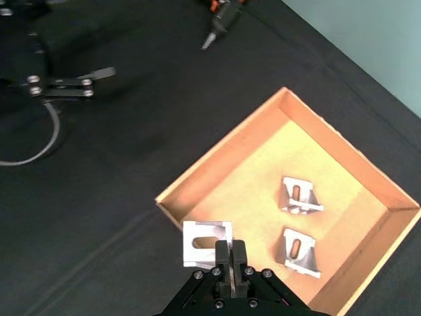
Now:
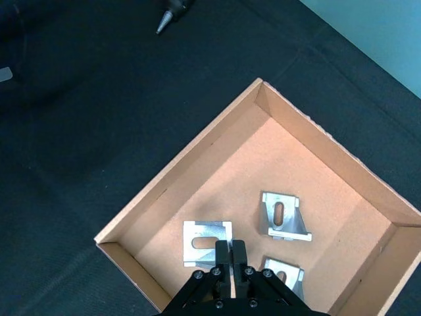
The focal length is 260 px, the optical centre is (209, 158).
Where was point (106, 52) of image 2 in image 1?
[161, 62]
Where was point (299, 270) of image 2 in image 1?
[312, 239]
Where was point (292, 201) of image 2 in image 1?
[307, 185]
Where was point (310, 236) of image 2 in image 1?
[322, 206]
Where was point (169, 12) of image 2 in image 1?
[213, 34]
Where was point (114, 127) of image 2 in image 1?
[166, 119]
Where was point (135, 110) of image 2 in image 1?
[183, 108]
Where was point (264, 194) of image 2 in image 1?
[284, 178]
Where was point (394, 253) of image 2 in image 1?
[388, 229]
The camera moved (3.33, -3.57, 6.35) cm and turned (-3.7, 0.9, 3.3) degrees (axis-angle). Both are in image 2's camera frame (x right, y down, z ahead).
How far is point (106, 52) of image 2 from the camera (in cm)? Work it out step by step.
Match in image 1: (161, 62)
Lens distortion: small
With the camera's turn undone = (161, 62) rotated by (3.7, -0.9, -3.3) degrees = (149, 45)
Disparity in x = 149 - 106 = 43 px
Pixels from centre = 149 - 209 = -60 px
Depth = (focal length * move right - pixels from centre * move ahead) / disparity = (260 * 3.33 - (-60) * 6.35) / 43 = (865.8 - (-381)) / 43 = 1246.8 / 43 = 29.0 cm
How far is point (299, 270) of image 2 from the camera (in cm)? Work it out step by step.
Match in image 1: (312, 239)
Lens distortion: small
With the camera's turn undone = (312, 239) rotated by (3.7, -0.9, -3.3) degrees = (310, 215)
Disparity in y = 215 - 270 = -55 px
Pixels from centre = 215 - 158 = 57 px
Depth = (focal length * move down - pixels from centre * move ahead) / disparity = (260 * (-3.57) - 57 * 6.35) / (-55) = (-928.2 - 361.95) / (-55) = -1290.15 / (-55) = 23.5 cm
